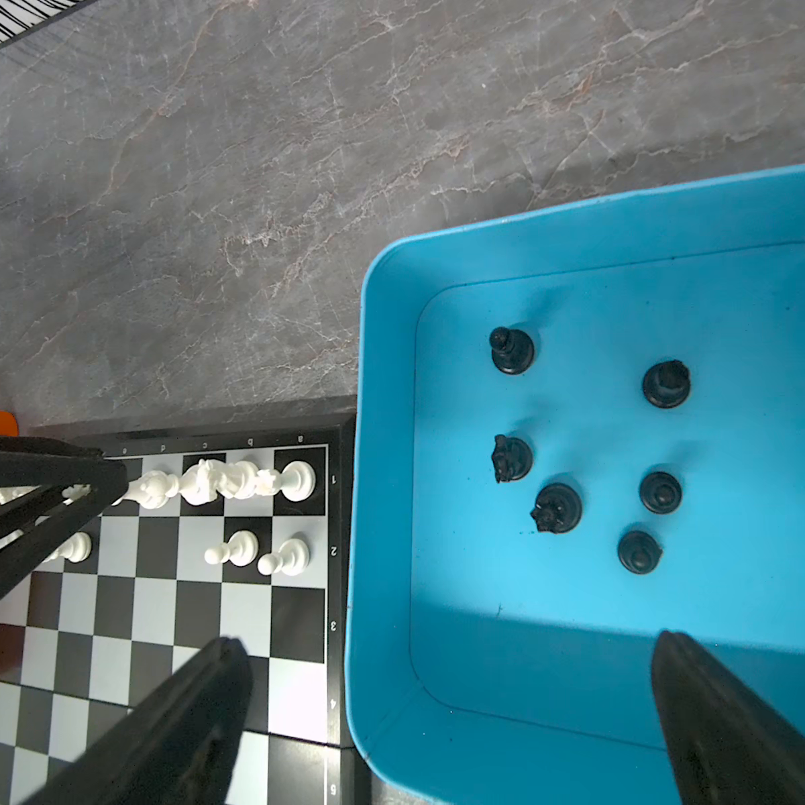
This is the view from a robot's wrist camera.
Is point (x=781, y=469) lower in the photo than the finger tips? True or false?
False.
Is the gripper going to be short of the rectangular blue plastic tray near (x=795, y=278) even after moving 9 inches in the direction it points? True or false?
False.
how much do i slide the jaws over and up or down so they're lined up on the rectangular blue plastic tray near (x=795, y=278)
Right: 5.4 inches and up: 1.9 inches.
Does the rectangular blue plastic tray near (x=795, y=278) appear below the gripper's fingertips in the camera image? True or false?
False.
